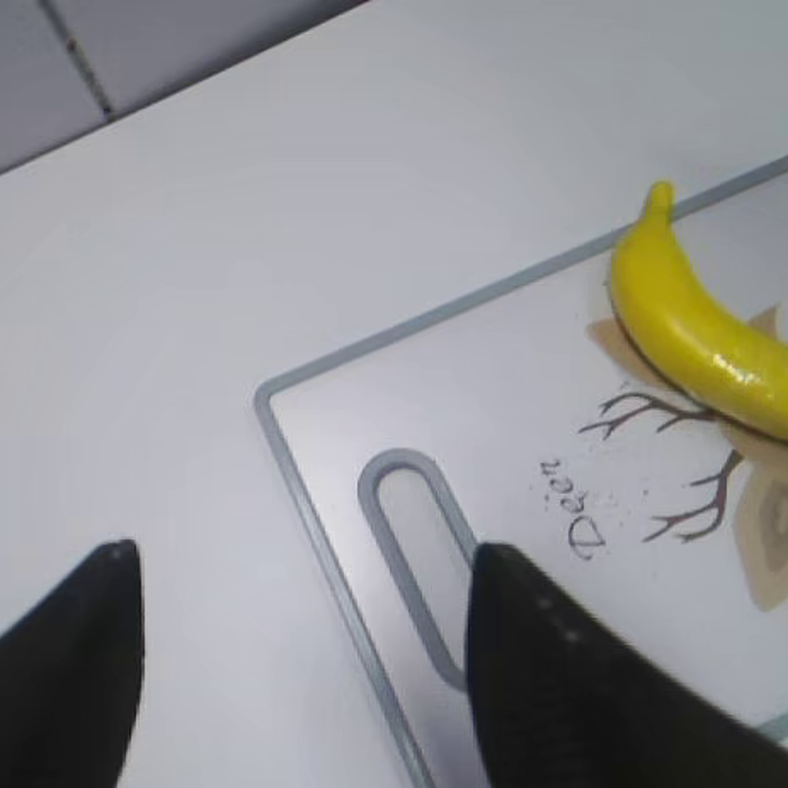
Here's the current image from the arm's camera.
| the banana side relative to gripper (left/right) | right |
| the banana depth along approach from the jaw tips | 22.2 cm |
